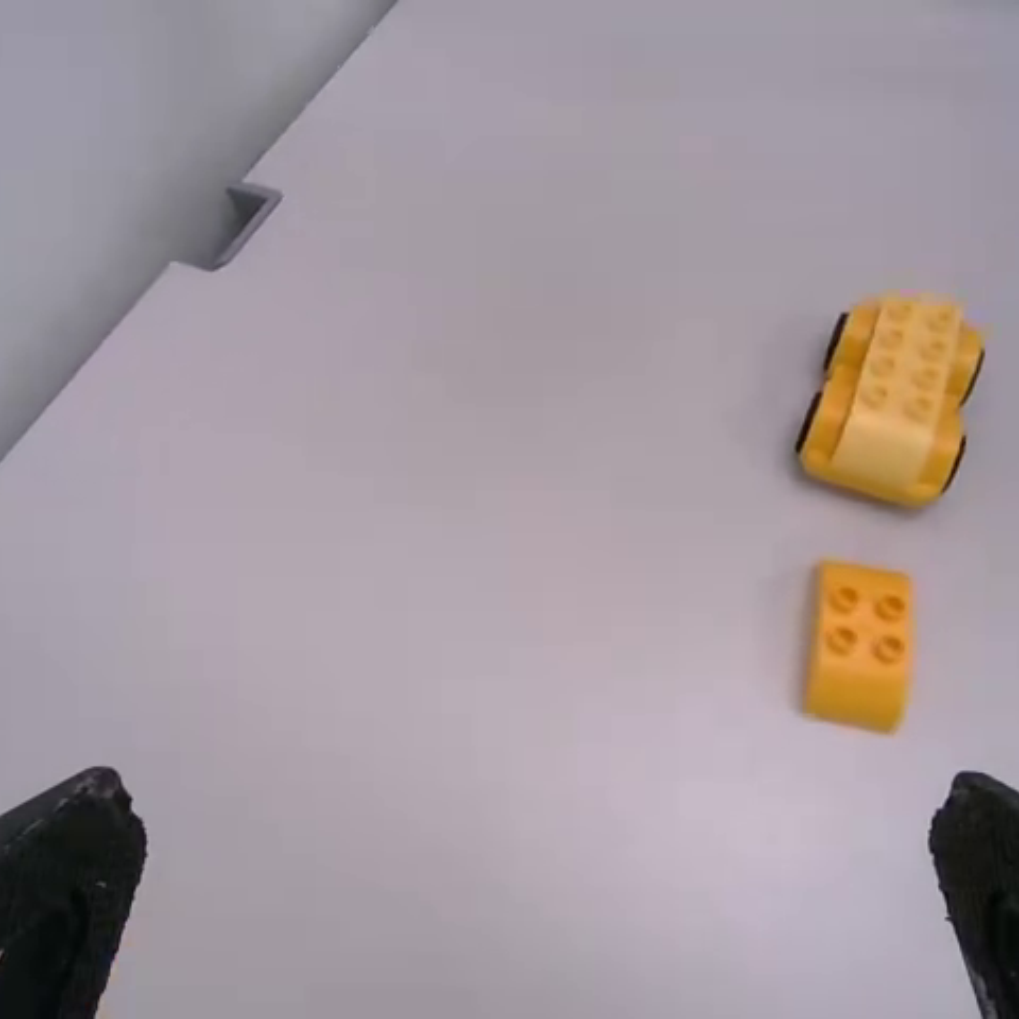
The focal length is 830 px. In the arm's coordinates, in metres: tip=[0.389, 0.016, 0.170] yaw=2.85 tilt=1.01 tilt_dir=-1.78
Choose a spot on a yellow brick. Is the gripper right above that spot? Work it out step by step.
Yellow brick: pixel (860, 637)
Going straight down, the gripper lands at: (614, 950)
Offset right in the picture: about 0.093 m
Offset up in the picture: about 0.097 m
Picture right, in the arm's axes = (cos(yaw), sin(yaw)) = (cos(2.85), sin(2.85)) = (-0.958, 0.287)
Picture up, in the arm's axes = (-sin(yaw), cos(yaw)) = (-0.287, -0.958)
Move = offset right * picture right + offset up * picture up = 0.093 * (-0.958, 0.287) + 0.097 * (-0.287, -0.958) = (-0.117, -0.066) m
New position = tip + move = (0.389, 0.016) + (-0.117, -0.066) = (0.272, -0.050) m
Length of the move = sqrt((-0.117)^2 + (-0.066)^2) = 0.134 m
Lined up (within 0.02 m)? 0.134 >= 0.02, so no
